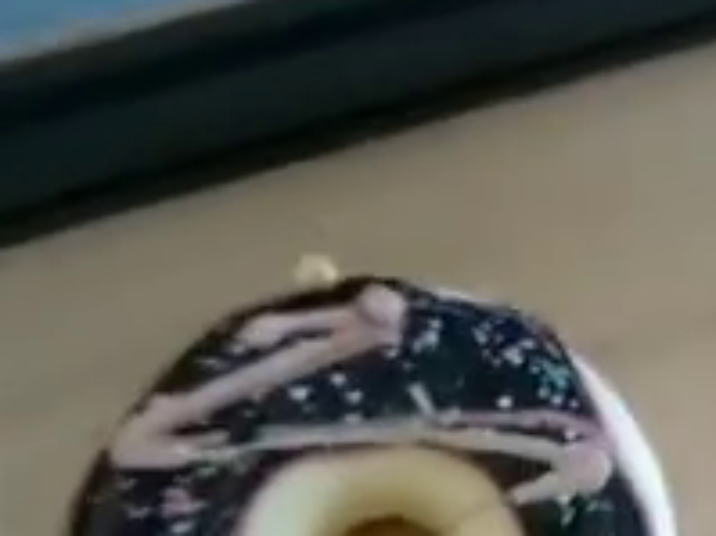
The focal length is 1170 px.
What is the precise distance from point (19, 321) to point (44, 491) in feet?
0.092

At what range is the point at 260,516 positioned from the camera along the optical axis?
0.508 feet

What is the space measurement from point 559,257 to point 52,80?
0.273ft

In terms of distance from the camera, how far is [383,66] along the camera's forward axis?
0.655 feet

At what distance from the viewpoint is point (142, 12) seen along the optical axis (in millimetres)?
207

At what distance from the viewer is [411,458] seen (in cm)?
15.5

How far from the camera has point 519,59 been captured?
0.201 meters

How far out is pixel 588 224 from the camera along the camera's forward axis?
19.6 cm

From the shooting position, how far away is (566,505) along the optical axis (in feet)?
0.493

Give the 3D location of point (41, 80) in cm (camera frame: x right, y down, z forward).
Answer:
(-4.7, -2.8, 20.2)

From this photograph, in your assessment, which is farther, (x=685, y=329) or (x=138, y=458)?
(x=685, y=329)

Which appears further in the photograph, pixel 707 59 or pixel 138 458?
pixel 707 59

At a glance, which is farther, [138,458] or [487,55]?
[487,55]

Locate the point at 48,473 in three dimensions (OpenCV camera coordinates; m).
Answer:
(-0.046, 0.032, 0.191)

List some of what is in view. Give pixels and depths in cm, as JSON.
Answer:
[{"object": "black rail", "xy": [566, 12], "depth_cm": 19.9}, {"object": "chocolate donut", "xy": [350, 530], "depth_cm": 15.6}]

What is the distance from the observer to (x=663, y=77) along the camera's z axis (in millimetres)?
204

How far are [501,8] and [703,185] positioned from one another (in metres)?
0.044

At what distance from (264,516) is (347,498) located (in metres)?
0.011
